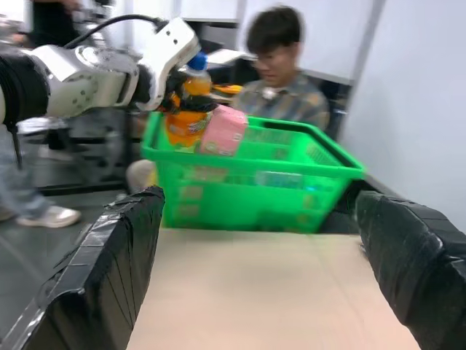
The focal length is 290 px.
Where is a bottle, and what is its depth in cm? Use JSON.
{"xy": [185, 125], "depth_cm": 48.0}
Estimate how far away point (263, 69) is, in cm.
107.1
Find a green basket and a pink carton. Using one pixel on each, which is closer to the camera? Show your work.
Green basket: at (287, 176), depth ≈ 55.2 cm
Pink carton: at (223, 134), depth ≈ 49.6 cm
Compare the depths: 49.6 < 55.2
Closer to the camera: pink carton
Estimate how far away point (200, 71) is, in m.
0.426
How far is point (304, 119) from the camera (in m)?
1.005
